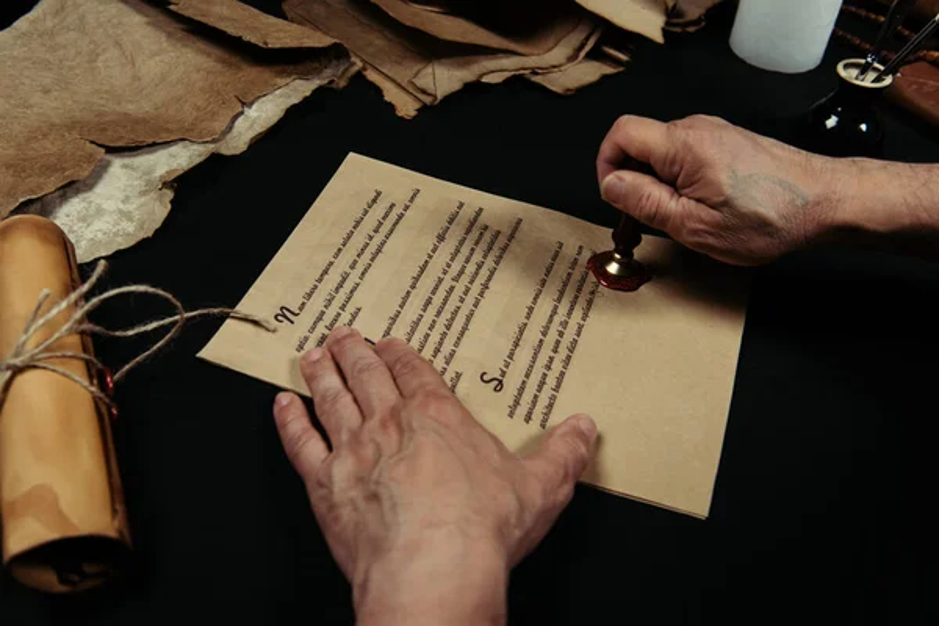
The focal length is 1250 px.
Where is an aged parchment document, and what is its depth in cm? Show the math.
Pixel: (510, 320)
Endpoints: (280, 249), (731, 390)
Size in the image = √((731 - 280)² + (390 - 249)²) = 473 px
Actual size ≈ 27.0 cm
Depth = focal length · actual size / size in the image = 1250 · 27.0 / 473 = 71.4 cm
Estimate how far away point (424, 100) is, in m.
0.855
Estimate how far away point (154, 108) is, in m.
0.802
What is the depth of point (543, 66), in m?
0.882
